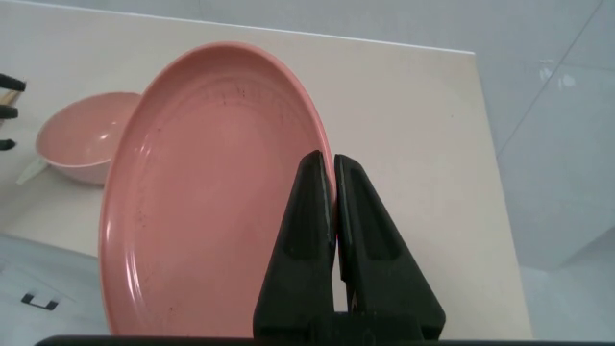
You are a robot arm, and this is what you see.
Input: At what distance from the camera does point x=10, y=131 appear (cm)? Just the number.
Output: 52.4
Input: distance point x=541, y=125 and point x=19, y=316
Measure in cm. Just the number.
Output: 172.3
Input: Distance from camera: which is greater, point x=19, y=316 or point x=245, y=301?
Output: point x=19, y=316
Input: distance from camera to point x=541, y=125 (cm)? Just the number.
Output: 77.8
Input: Is point x=391, y=118 farther from the camera than point x=606, y=280?
Output: No
Input: What is the distance between the camera and point x=72, y=218 (cm)? Just the number.
Output: 40.6
